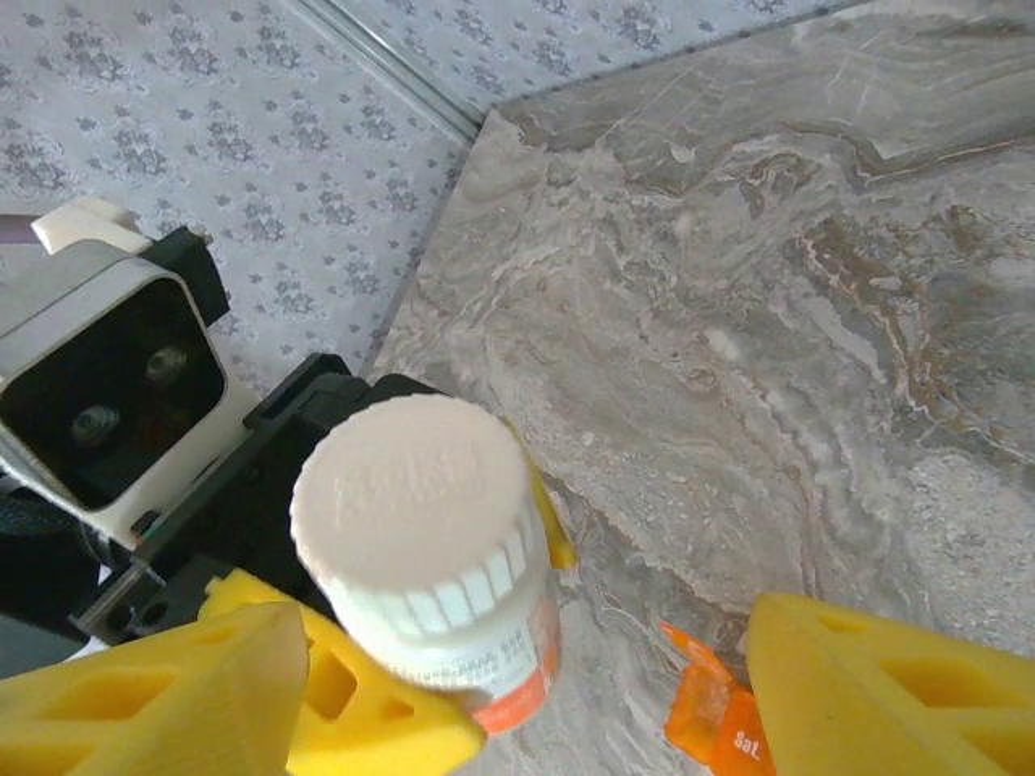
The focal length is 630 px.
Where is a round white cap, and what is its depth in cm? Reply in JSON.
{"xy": [414, 521], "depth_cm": 10.3}
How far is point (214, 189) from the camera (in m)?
0.662
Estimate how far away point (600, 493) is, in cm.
42.5
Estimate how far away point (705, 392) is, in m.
0.396
